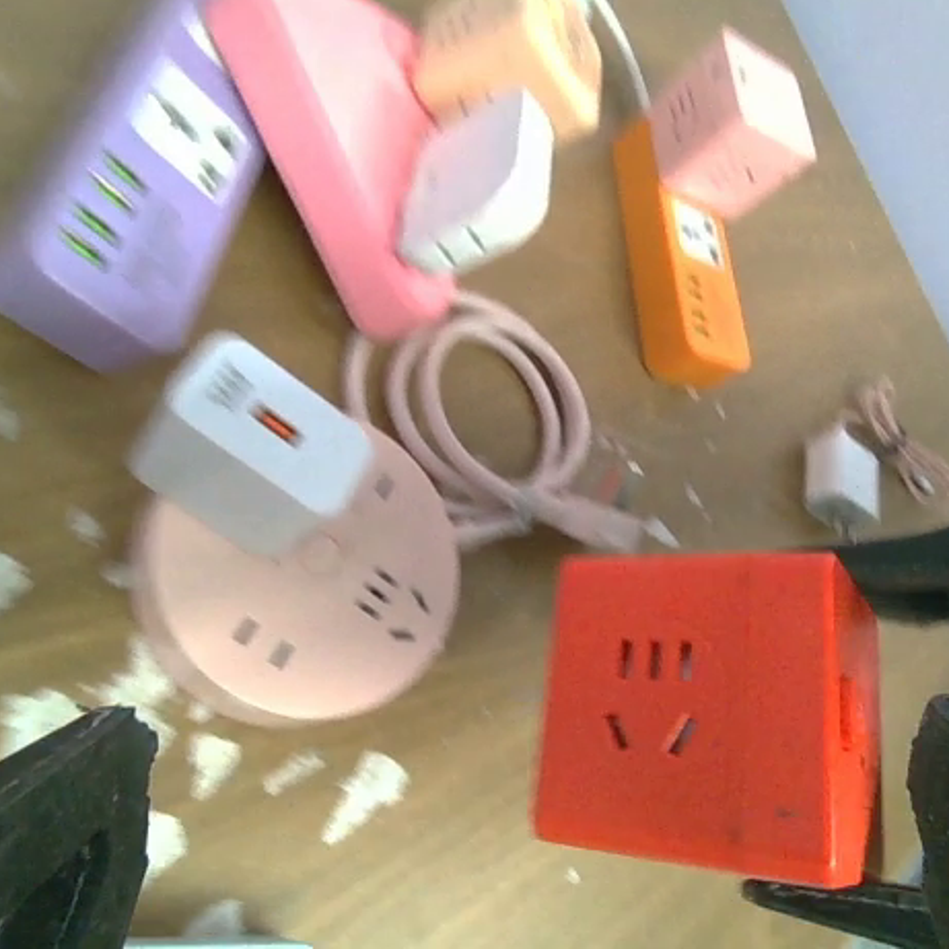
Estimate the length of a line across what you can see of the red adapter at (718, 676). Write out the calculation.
Real size ≈ 5.8 cm
Endpoints: (698, 866), (731, 555)
Apparent size = sqrt((731 - 698)^2 + (866 - 555)^2) = 313 px
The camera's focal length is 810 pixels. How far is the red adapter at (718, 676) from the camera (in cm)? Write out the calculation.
Distance from the camera = focal length * real size / apparent size = 810 * 5.8 / 313 = 15.0 cm
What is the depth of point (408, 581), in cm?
26.8
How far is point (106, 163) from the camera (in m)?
0.242
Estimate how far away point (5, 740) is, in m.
0.214
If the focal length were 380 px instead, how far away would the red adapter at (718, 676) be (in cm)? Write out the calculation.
Distance from the camera = focal length * real size / apparent size = 380 * 5.8 / 313 = 7.0 cm
